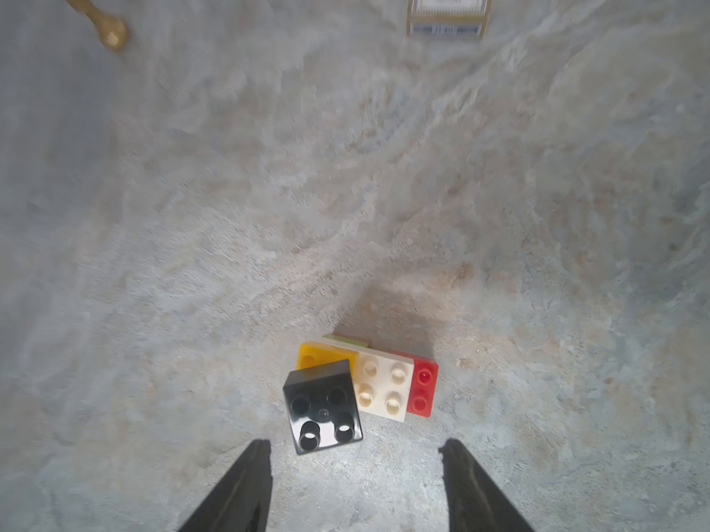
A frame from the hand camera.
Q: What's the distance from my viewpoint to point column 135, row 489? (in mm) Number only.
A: 257
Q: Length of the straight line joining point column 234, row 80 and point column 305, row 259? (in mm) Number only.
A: 169
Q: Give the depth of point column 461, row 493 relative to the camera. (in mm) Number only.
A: 77
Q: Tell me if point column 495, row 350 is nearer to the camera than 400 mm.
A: yes
